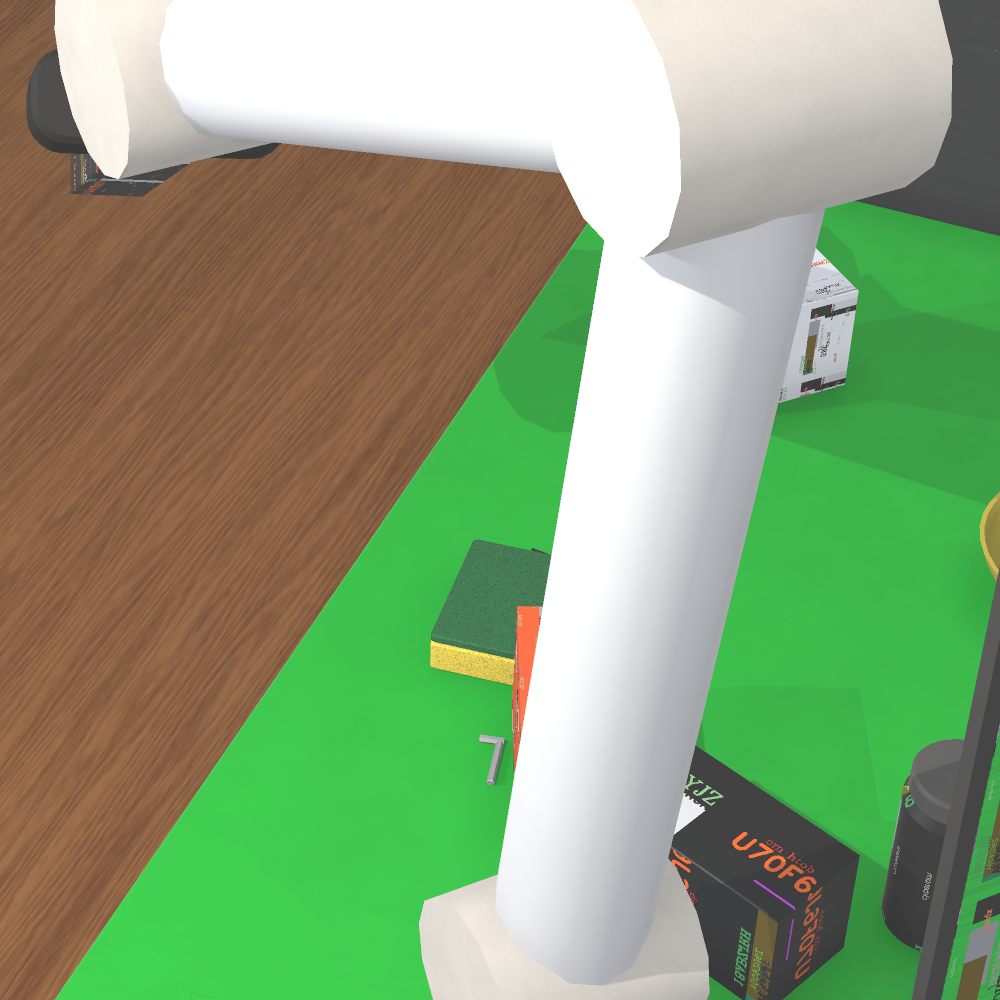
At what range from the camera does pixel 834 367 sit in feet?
6.22

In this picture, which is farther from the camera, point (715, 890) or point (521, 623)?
point (521, 623)

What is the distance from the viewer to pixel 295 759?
1.61m

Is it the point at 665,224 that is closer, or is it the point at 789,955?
the point at 665,224

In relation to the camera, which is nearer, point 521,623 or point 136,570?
point 521,623

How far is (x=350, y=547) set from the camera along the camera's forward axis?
10.032ft

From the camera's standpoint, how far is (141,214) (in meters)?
3.55

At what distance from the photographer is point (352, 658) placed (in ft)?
5.50

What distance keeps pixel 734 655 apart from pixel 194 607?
4.477ft

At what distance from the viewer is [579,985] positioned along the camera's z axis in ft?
4.24

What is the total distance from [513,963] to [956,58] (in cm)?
94.5

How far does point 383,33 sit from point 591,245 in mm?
935

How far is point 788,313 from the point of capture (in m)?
1.00

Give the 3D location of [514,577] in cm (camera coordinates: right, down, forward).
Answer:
(0.9, 4.8, 169.7)

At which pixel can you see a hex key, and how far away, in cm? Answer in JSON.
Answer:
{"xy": [495, 757], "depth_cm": 160.9}

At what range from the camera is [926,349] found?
1.95m

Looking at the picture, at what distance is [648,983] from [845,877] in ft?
0.64

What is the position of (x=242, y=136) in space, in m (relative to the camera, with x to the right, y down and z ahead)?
(-0.119, -0.168, 1.271)
